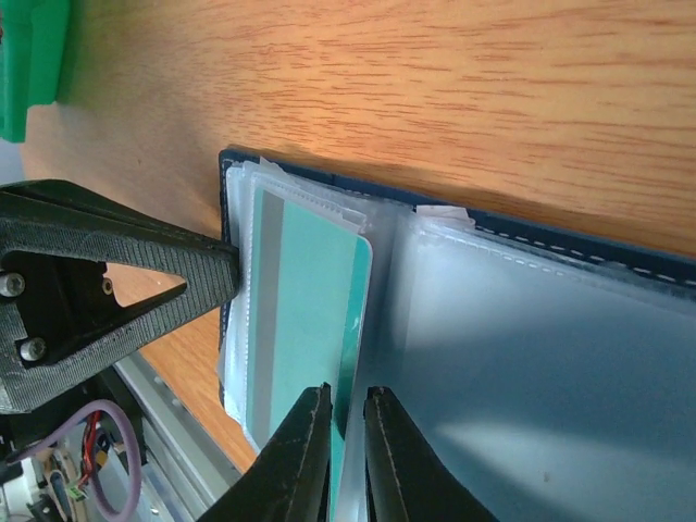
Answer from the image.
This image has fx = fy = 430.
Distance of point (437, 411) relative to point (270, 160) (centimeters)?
About 8.4 centimeters
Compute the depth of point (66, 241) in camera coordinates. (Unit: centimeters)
About 12.0 centimeters
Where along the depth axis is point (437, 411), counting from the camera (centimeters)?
About 9.2 centimeters
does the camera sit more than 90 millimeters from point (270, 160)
Yes
